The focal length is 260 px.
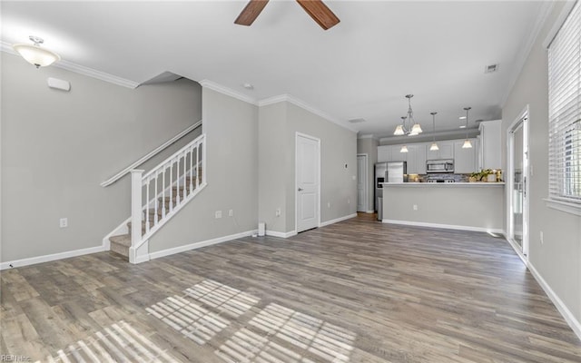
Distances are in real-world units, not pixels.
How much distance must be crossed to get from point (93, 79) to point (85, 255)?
253cm

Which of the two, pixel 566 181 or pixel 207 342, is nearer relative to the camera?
pixel 207 342

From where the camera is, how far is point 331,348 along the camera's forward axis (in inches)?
62.4

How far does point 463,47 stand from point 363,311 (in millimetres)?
3179

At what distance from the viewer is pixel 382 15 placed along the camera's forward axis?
8.12 ft

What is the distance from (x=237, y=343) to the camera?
165 centimetres

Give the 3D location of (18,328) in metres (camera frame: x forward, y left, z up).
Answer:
(1.82, 1.92, -1.03)

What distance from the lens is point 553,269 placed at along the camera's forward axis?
223 centimetres

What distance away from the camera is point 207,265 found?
3.20m

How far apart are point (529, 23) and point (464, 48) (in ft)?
1.97

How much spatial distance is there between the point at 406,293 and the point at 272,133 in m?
3.57

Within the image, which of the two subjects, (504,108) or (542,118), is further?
(504,108)

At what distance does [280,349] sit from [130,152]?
3916 mm

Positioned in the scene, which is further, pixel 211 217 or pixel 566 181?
pixel 211 217

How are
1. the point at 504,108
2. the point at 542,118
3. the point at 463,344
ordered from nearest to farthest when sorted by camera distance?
the point at 463,344
the point at 542,118
the point at 504,108

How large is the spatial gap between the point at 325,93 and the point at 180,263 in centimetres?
364

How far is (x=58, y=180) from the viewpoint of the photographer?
343cm

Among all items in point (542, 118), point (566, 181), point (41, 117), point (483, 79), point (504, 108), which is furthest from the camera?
point (504, 108)

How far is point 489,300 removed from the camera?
2223mm

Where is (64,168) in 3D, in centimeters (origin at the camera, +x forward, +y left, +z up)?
(348, 306, 18)

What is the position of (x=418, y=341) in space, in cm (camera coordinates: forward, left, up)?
(166, -82, -103)

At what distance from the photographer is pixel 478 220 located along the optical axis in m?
5.43

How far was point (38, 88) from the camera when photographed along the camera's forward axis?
3.28m
